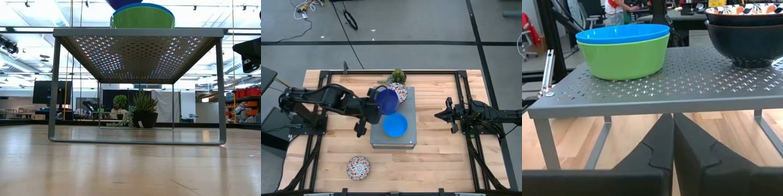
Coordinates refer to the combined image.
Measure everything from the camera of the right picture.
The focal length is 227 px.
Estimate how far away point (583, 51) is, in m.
0.26
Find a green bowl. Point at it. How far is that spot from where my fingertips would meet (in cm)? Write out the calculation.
Where the fingertips would meet: pixel (675, 122), depth ≈ 10.9 cm
Green bowl: pixel (626, 54), depth ≈ 24.3 cm
Ahead = object depth - fingertip depth = 24.3 - 10.9 = 13.4 cm
Right of the fingertips ≈ -4.0 cm
Down from the fingertips ≈ -5.0 cm
Distance = sqrt(ahead^2 + right^2 + down^2) = sqrt(13.4^2 + (-4.0)^2 + (-5.0)^2) = 14.9 cm
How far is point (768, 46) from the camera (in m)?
0.23
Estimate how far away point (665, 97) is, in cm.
21.6
